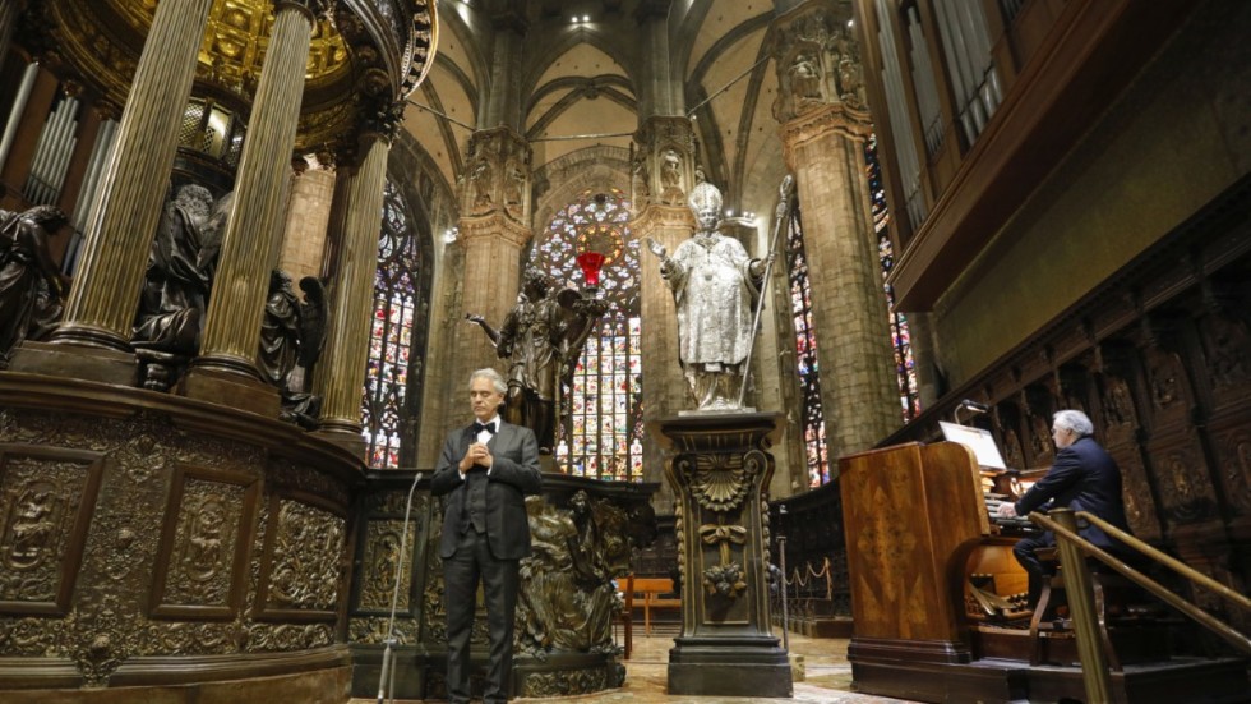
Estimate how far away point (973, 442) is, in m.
3.918
